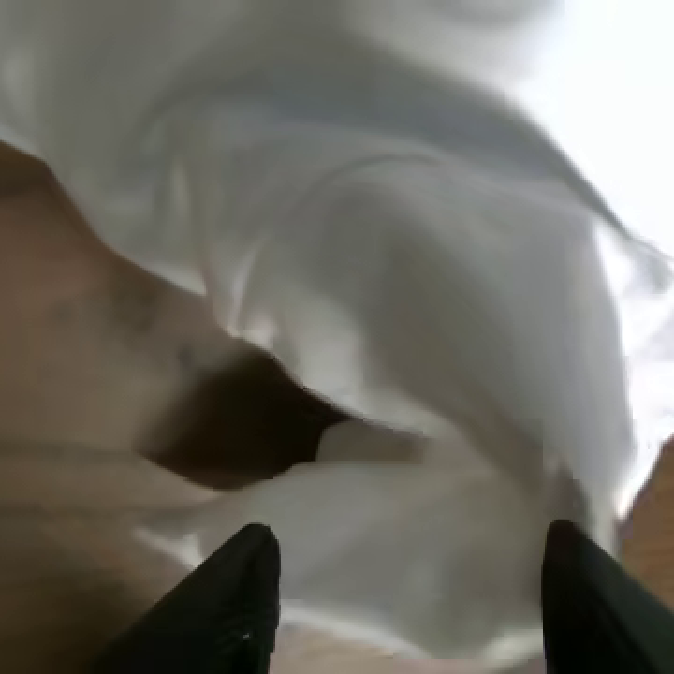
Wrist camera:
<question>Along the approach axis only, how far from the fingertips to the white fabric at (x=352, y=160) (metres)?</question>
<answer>0.075 m</answer>
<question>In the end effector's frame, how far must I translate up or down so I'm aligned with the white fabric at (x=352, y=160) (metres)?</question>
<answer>up by 0.047 m</answer>
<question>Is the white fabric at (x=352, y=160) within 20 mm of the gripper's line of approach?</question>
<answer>no</answer>
